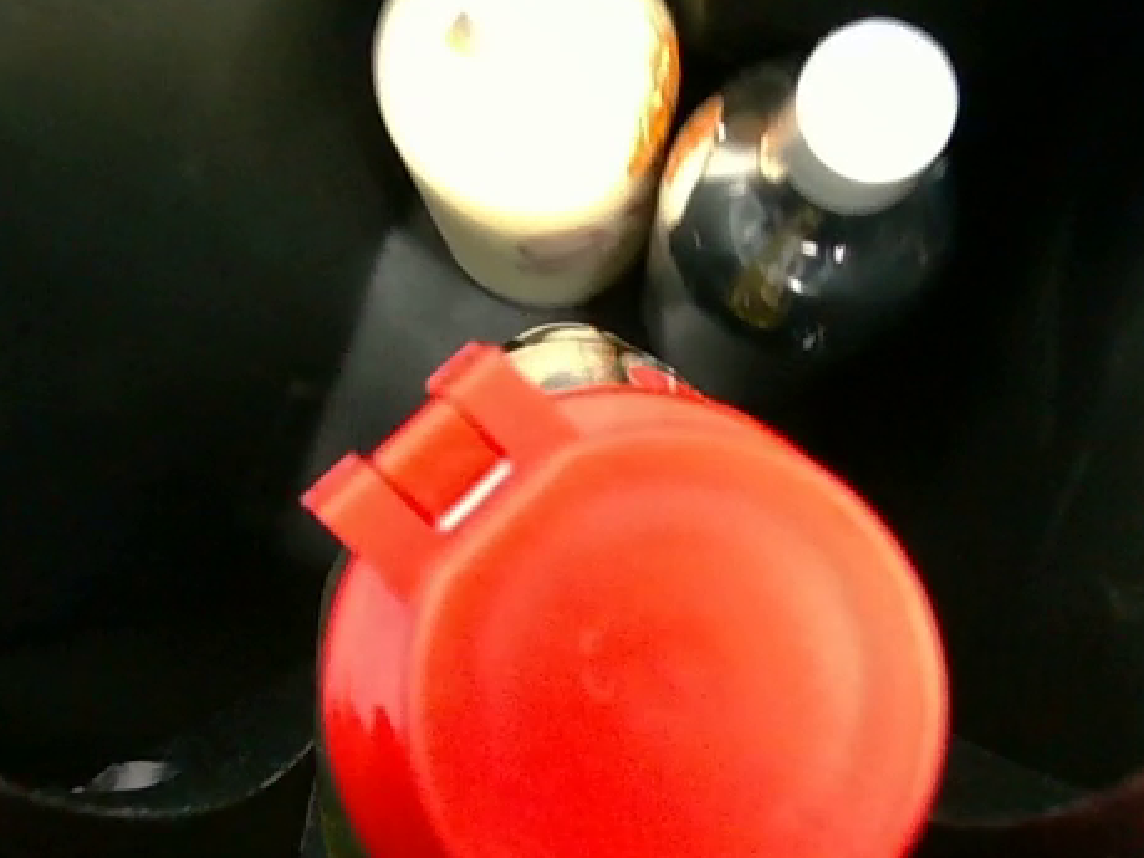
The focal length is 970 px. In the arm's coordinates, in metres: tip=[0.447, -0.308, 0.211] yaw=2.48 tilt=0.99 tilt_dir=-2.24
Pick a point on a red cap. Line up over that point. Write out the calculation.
Red cap: at (640, 680)
Where the gripper would land: (580, 589)
Offset right in the picture ≈ 0.004 m
Offset up in the picture ≈ -0.005 m
Picture right, in the arm's axes = (cos(yaw), sin(yaw)) = (cos(2.48), sin(2.48)) = (-0.789, 0.614)
Picture up, in the arm's axes = (-sin(yaw), cos(yaw)) = (-0.614, -0.789)
Move = offset right · picture right + offset up · picture up = 0.004 · (-0.789, 0.614) + (-0.005) · (-0.614, -0.789) = (0.000, 0.006) m
New position = tip + move = (0.447, -0.308) + (0.000, 0.006) = (0.447, -0.302) m
Length of the move = √(0.000² + 0.006²) = 0.006 m
Lined up before moving (within 0.02 m)? 0.006 < 0.02, so yes
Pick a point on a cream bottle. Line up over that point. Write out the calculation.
Cream bottle: at (528, 108)
Where the gripper would land: (580, 589)
Offset right in the picture ≈ -0.014 m
Offset up in the picture ≈ 0.107 m
Picture right, in the arm's axes = (cos(yaw), sin(yaw)) = (cos(2.48), sin(2.48)) = (-0.789, 0.614)
Picture up, in the arm's axes = (-sin(yaw), cos(yaw)) = (-0.614, -0.789)
Move = offset right · picture right + offset up · picture up = -0.014 · (-0.789, 0.614) + 0.107 · (-0.614, -0.789) = (-0.055, -0.093) m
New position = tip + move = (0.447, -0.308) + (-0.055, -0.093) = (0.392, -0.401) m
Length of the move = √((-0.055)² + (-0.093)²) = 0.108 m
Lined up before moving (within 0.02 m)? 0.108 ≥ 0.02, so no
